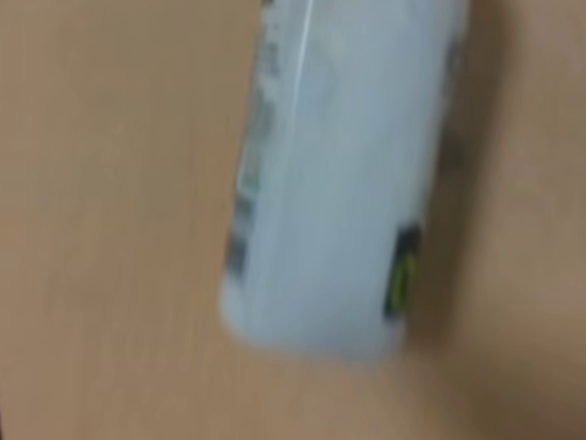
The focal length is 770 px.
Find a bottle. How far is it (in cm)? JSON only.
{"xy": [365, 3], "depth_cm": 20.3}
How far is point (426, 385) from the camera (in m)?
0.27
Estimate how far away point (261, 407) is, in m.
0.27
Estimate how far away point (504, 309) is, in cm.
26.3
